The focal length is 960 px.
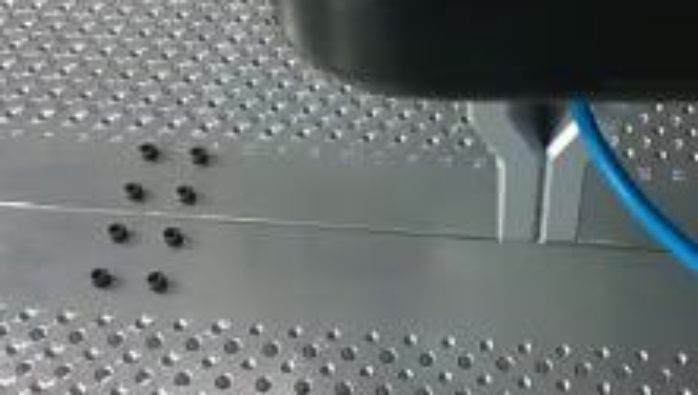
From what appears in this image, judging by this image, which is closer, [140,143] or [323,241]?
[323,241]

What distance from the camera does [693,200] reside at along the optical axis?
1.786 feet

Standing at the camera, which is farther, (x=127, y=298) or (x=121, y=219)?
(x=121, y=219)

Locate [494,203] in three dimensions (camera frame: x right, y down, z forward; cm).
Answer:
(8.4, 0.4, 55.4)

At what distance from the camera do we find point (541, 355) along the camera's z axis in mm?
490

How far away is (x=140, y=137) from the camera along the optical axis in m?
0.61

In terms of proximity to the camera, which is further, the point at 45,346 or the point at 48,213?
the point at 48,213

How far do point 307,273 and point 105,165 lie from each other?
14.8 centimetres

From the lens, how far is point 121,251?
553 millimetres

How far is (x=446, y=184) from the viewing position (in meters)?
0.57

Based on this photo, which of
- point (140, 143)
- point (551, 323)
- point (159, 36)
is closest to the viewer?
point (551, 323)

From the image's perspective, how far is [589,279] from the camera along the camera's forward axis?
0.52 m

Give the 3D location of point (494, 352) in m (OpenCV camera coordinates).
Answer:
(0.075, 0.080, 0.493)

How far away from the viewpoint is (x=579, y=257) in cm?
52.6

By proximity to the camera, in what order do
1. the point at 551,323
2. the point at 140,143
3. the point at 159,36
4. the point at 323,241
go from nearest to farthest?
the point at 551,323 → the point at 323,241 → the point at 140,143 → the point at 159,36

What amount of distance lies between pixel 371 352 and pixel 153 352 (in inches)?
4.37

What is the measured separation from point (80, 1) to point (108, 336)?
0.917 ft

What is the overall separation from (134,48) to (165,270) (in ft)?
0.61

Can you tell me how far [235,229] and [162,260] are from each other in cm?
4.2

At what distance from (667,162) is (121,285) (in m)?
0.32

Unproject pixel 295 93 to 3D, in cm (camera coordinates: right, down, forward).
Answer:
(-3.4, -6.7, 62.3)

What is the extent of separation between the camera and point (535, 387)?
1.571 feet

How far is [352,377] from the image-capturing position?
49.2 centimetres
